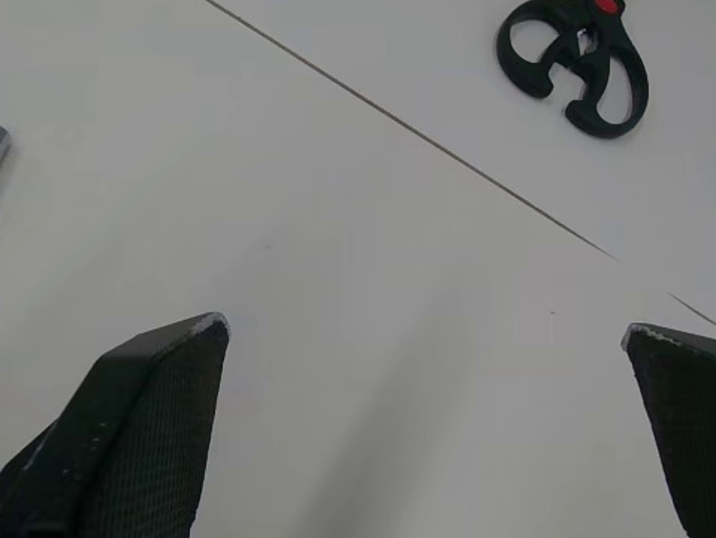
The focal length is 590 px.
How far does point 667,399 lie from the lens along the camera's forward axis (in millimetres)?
86

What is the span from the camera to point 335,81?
290mm

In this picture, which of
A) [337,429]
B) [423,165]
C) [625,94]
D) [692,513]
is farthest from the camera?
[625,94]

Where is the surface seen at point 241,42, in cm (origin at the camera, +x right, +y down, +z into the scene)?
(-5.5, -10.6, 28.2)

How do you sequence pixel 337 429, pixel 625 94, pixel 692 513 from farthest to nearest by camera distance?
1. pixel 625 94
2. pixel 337 429
3. pixel 692 513

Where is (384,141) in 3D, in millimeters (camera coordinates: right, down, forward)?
(13, -61, 283)

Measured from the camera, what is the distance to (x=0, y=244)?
0.21 meters

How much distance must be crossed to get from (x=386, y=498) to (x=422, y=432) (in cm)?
2.8

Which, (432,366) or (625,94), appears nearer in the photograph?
(432,366)

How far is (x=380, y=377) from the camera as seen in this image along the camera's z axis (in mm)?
226

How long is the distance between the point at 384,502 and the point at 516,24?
28.6cm

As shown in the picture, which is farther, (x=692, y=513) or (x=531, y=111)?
(x=531, y=111)

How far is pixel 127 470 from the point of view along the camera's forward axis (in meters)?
0.06

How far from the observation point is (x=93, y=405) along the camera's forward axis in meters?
0.07

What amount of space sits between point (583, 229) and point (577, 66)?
112 mm

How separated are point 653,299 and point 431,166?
0.14 metres

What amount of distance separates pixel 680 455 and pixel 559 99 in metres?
0.30

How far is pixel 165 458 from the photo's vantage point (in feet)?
0.24

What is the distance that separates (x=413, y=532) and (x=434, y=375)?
60mm

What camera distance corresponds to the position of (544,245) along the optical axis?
11.29 inches

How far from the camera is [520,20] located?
0.35m

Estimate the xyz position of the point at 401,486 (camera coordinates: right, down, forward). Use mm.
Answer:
(16, 80, 211)
